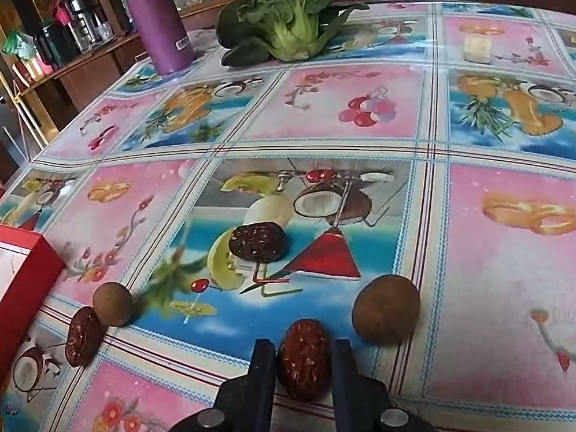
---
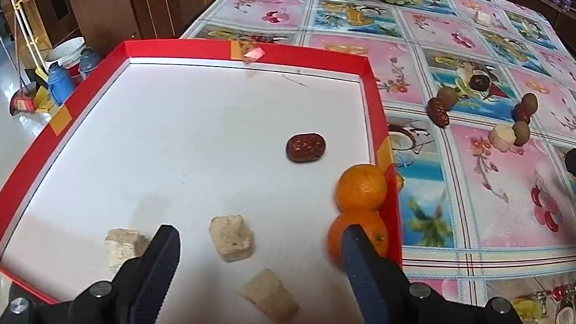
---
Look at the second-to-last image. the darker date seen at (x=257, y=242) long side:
0.03 m
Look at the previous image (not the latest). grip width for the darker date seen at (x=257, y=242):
0.02 m
